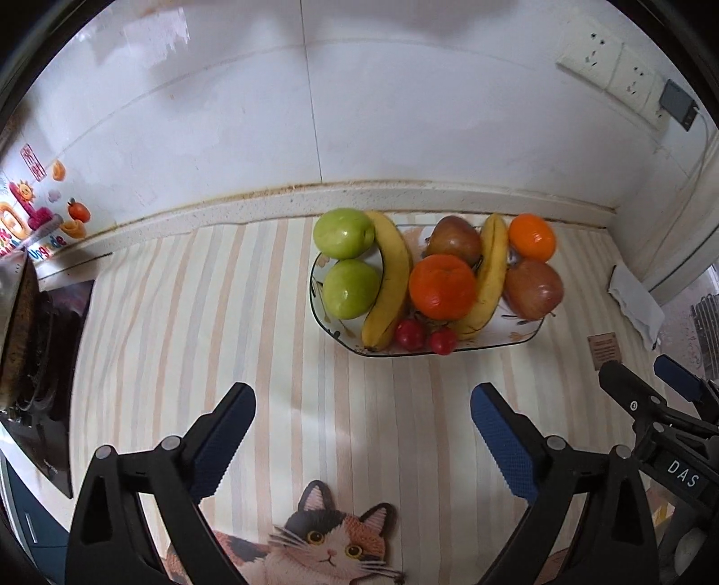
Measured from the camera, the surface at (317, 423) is 24.7 cm away.
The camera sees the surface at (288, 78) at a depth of 19.2 cm.
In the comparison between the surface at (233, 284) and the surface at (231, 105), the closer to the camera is the surface at (231, 105).
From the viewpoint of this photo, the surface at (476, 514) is 20.0 cm away.
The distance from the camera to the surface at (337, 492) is 21.7 cm.
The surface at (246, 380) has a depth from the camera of 26.3 cm.
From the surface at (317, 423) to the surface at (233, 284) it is 19.3 cm.
